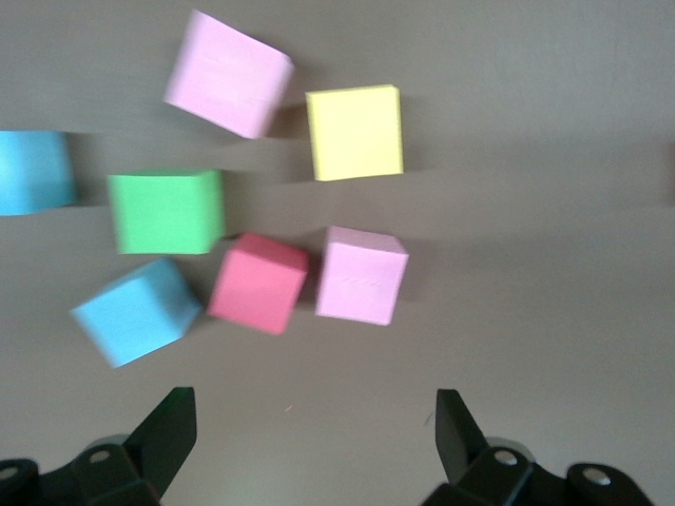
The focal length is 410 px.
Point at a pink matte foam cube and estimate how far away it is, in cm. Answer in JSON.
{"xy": [364, 263], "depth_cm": 32.4}
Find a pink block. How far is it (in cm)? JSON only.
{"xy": [230, 78], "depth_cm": 27.9}
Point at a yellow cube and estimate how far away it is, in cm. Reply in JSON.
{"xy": [354, 121], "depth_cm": 28.9}
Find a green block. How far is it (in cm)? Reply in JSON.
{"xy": [167, 210], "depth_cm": 30.4}
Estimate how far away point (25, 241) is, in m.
0.366
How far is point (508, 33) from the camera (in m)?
0.332
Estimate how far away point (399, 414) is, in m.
0.441
